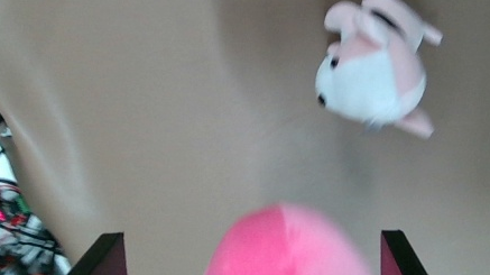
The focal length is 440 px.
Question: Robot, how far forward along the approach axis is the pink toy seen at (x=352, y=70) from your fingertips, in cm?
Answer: Approx. 31.1 cm.

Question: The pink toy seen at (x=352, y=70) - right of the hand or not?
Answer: yes

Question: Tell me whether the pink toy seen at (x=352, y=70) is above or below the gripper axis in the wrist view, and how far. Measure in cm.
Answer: The pink toy seen at (x=352, y=70) is 3.5 cm up.

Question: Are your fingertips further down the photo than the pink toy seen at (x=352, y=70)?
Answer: Yes.

